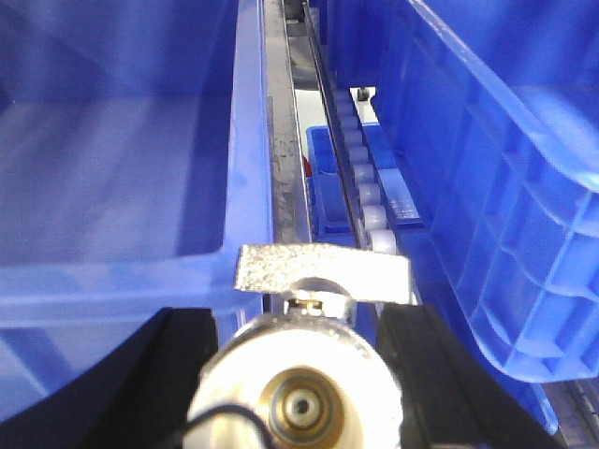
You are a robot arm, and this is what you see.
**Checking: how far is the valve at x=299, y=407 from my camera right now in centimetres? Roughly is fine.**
9 centimetres.

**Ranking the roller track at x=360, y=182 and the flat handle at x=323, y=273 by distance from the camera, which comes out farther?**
The roller track.

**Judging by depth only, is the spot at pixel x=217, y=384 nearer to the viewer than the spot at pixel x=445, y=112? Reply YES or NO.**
YES.

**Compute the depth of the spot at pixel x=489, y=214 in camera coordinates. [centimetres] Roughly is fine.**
30 centimetres.

